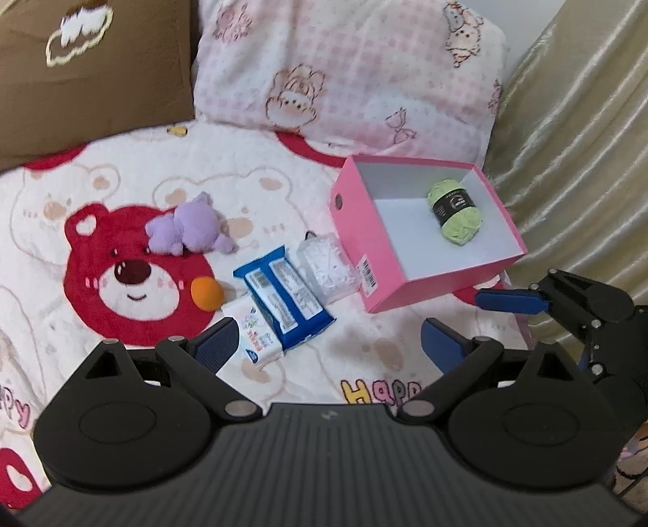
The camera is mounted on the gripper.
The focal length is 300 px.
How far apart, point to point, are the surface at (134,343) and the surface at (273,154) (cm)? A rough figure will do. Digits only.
38
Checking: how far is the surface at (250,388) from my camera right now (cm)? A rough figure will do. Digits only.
32
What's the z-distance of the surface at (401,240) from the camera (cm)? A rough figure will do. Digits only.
50
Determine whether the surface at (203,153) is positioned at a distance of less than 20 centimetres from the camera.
no
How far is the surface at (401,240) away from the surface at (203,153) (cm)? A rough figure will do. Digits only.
37
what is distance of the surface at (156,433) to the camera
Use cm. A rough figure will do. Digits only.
5
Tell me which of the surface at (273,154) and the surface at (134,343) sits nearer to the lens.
surface at (134,343)
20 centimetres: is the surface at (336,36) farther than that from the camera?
yes
